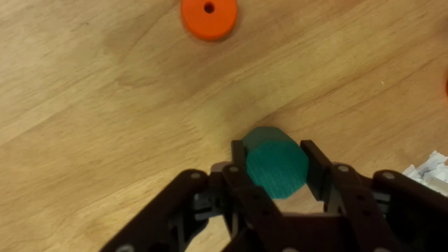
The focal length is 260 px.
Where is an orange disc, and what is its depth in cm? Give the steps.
Pixel: (209, 15)
Edges: (183, 20), (235, 20)
Size in pixels = 235 - 183 = 52 px
Real size ≈ 3.4 cm
Depth = focal length * real size / size in pixels = 260 * 3.4 / 52 = 17.0 cm
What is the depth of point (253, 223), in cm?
8.2
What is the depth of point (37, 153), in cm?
17.3
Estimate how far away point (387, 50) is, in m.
0.194
